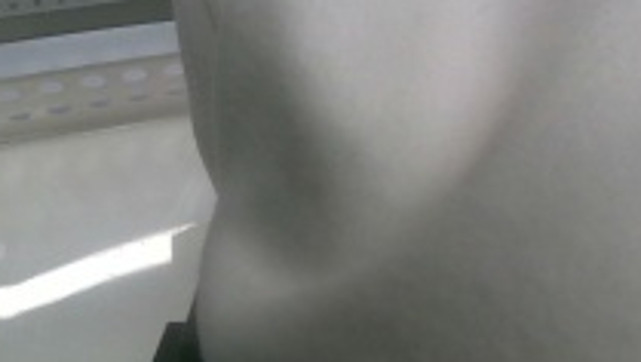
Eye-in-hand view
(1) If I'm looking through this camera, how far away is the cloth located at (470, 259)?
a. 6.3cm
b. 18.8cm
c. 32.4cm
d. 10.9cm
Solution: a. 6.3cm
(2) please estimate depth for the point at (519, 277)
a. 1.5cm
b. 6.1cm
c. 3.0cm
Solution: b. 6.1cm
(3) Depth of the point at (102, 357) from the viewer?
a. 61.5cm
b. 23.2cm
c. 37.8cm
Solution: b. 23.2cm
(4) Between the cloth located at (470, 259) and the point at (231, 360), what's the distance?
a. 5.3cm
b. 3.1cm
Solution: b. 3.1cm
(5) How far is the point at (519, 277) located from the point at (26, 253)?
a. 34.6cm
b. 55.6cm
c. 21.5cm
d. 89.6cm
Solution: c. 21.5cm
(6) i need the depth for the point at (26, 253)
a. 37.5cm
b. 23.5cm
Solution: b. 23.5cm
